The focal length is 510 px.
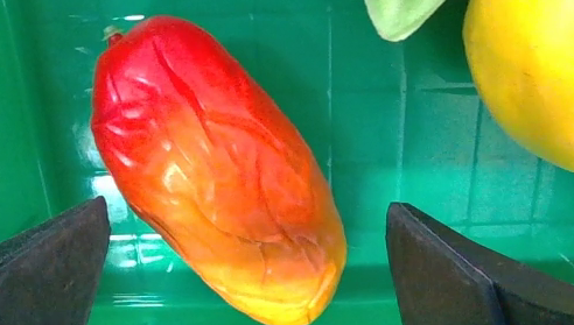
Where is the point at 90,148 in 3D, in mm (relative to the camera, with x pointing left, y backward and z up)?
(72, -183, 5)

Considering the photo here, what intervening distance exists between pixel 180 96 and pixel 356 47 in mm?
69

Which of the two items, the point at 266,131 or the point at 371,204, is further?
the point at 371,204

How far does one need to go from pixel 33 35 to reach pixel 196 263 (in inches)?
3.80

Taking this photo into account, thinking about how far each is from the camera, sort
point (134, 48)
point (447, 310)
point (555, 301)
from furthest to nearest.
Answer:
point (134, 48)
point (447, 310)
point (555, 301)

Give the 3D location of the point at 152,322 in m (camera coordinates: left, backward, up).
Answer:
(0.054, -0.201, -0.064)

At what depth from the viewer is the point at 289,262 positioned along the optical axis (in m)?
0.145

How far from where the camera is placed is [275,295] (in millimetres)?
147

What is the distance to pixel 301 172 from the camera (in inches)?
5.63

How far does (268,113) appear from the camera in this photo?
141mm

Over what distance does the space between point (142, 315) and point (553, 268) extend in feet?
0.545

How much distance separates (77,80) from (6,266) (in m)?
0.097

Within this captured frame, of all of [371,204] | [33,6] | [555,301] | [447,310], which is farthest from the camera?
[371,204]

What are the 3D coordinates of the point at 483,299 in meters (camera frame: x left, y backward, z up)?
(-0.032, -0.085, -0.023)

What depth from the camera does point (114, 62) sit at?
0.131 metres

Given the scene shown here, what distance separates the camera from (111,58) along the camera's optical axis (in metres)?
0.132

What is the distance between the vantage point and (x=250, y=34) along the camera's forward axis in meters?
0.169

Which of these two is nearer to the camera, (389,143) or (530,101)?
(530,101)

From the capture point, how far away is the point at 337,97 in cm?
17.8

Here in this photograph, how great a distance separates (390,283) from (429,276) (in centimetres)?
10.0

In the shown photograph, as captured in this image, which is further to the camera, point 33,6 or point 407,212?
point 33,6

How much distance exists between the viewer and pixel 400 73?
0.176 metres

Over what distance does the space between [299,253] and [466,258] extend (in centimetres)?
5.7
